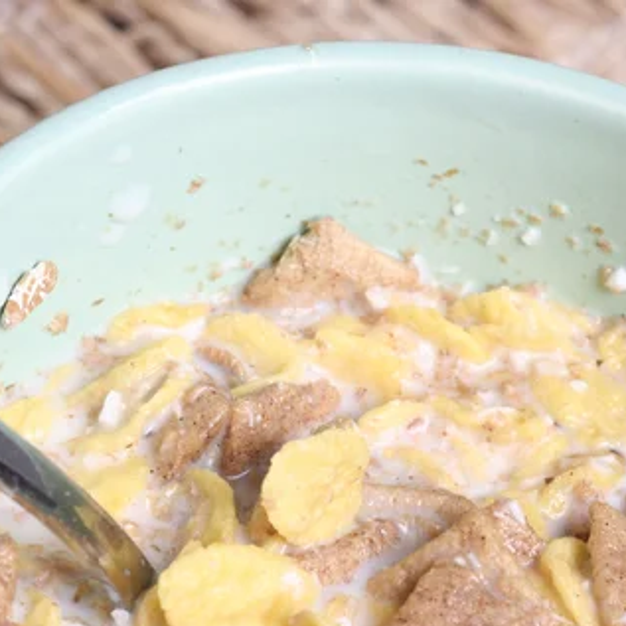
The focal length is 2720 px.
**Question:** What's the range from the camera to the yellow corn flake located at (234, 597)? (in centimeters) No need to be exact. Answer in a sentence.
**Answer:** From the viewpoint of this photo, the yellow corn flake located at (234, 597) is 34 centimeters away.

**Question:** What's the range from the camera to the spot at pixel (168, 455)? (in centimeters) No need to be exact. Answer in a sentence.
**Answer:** From the viewpoint of this photo, the spot at pixel (168, 455) is 37 centimeters away.

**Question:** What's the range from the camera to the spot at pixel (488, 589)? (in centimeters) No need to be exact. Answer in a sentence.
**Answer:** From the viewpoint of this photo, the spot at pixel (488, 589) is 35 centimeters away.

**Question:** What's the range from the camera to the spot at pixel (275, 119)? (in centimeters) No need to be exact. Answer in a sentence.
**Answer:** From the viewpoint of this photo, the spot at pixel (275, 119) is 38 centimeters away.

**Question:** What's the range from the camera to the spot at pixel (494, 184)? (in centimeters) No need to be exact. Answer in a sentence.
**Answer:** From the viewpoint of this photo, the spot at pixel (494, 184) is 39 centimeters away.

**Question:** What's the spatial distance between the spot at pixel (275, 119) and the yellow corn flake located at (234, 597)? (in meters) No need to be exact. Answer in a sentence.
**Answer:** In the real scene, the spot at pixel (275, 119) and the yellow corn flake located at (234, 597) are separated by 0.08 meters, point to point.

